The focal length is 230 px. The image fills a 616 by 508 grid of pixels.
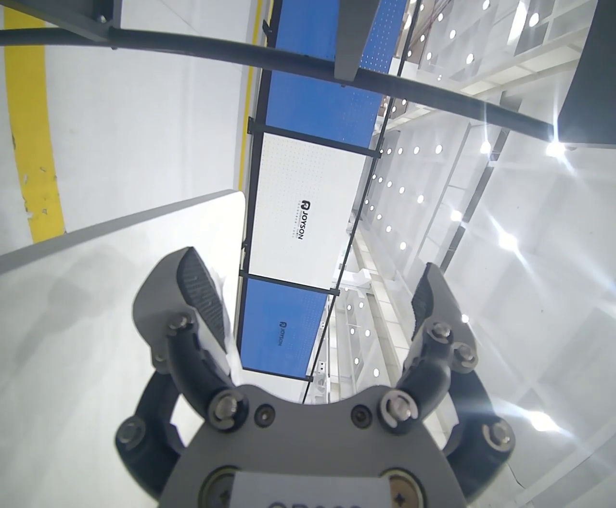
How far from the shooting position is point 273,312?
2.741 metres

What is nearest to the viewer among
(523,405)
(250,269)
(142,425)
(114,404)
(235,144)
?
(142,425)

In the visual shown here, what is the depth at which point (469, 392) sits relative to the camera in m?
0.071

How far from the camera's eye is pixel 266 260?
8.180ft

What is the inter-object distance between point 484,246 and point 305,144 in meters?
6.005

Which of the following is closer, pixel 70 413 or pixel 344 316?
pixel 70 413

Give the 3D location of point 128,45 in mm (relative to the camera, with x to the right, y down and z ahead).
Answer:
(-256, -287, 288)

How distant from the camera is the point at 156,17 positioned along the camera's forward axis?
2.500ft

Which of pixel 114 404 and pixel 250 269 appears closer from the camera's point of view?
pixel 114 404

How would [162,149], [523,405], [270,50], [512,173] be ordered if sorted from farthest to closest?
[512,173], [523,405], [162,149], [270,50]

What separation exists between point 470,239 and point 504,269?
1.279 meters

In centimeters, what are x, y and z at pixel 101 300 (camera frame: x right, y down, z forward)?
(-11.4, 2.5, 11.8)

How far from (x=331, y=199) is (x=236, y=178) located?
2.858ft

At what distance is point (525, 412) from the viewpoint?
4311mm

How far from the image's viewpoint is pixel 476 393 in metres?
0.071

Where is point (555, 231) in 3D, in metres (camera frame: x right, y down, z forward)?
(4.777, -0.432, 4.212)

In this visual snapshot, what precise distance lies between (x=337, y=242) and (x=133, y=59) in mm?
1903

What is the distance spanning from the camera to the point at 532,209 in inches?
184.11

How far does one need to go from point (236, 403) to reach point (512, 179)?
7.094m

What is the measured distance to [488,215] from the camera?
5754mm

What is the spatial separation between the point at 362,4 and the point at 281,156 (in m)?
2.053

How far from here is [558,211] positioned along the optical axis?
13.609 ft

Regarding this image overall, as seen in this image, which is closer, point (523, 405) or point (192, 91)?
point (192, 91)
